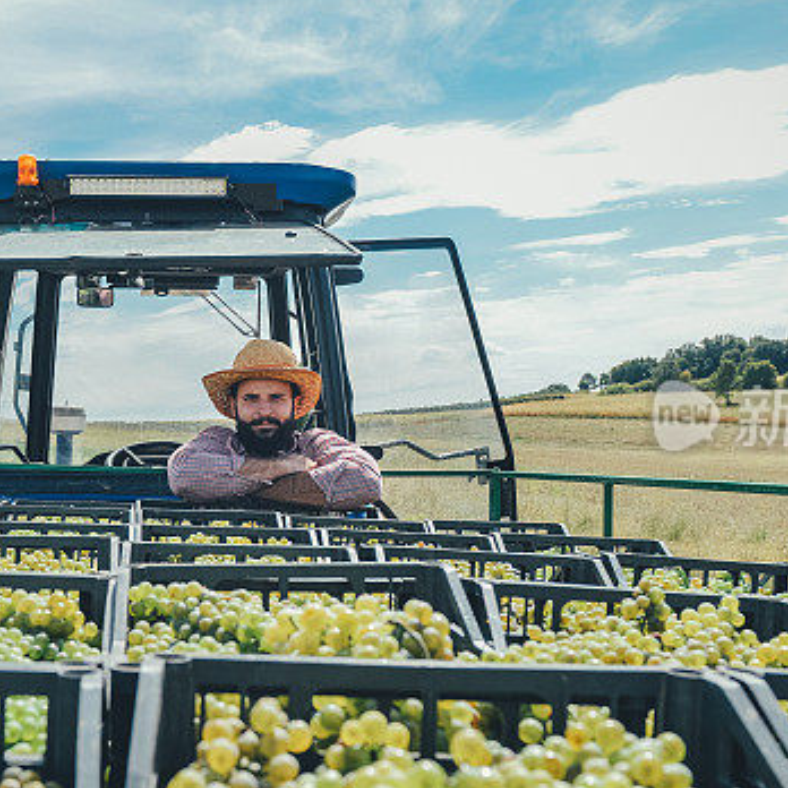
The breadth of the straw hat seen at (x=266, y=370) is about 0.37 m.
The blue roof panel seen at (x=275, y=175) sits 3.95 m from the camera.
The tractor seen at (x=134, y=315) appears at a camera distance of 4.38 m.
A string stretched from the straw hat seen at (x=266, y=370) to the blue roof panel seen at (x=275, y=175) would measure 0.63 m.
